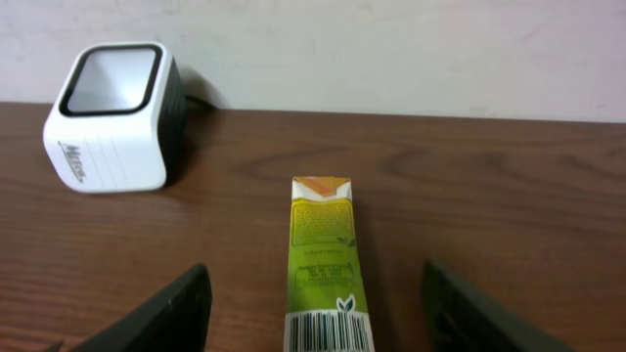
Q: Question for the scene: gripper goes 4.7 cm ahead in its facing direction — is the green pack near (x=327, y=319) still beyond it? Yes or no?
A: no
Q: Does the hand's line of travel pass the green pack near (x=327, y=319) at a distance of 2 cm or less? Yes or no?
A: no
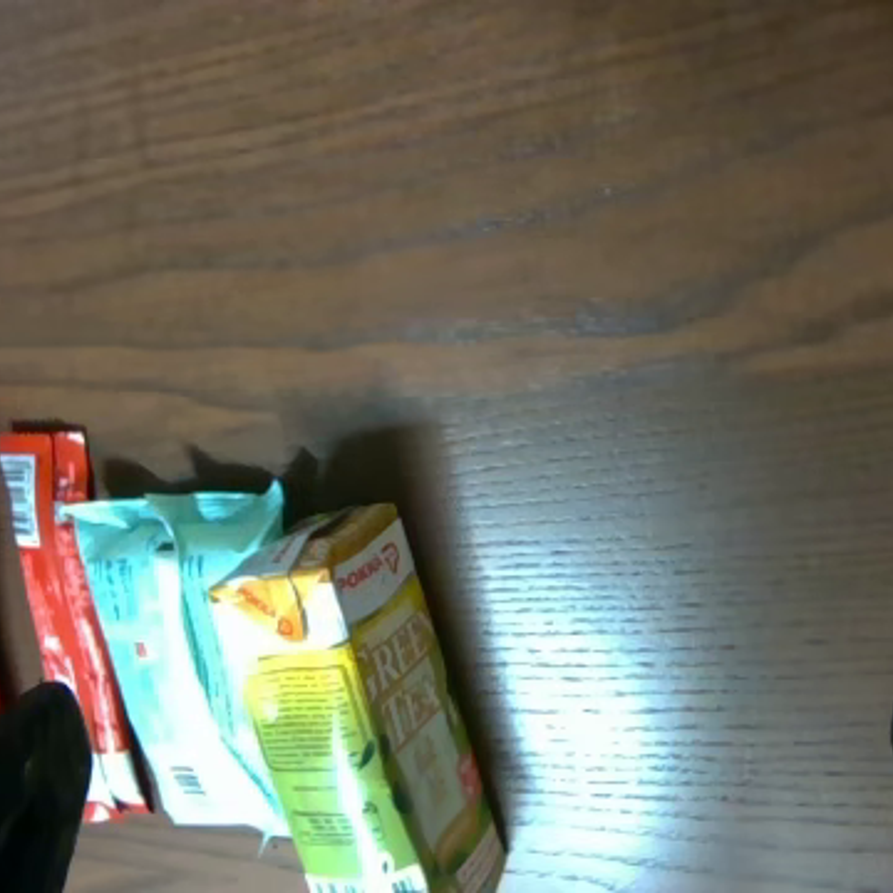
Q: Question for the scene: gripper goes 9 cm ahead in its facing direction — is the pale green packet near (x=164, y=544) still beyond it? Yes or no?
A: yes
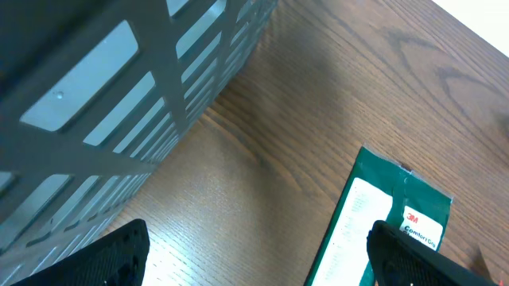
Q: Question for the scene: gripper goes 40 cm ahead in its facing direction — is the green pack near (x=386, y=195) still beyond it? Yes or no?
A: no
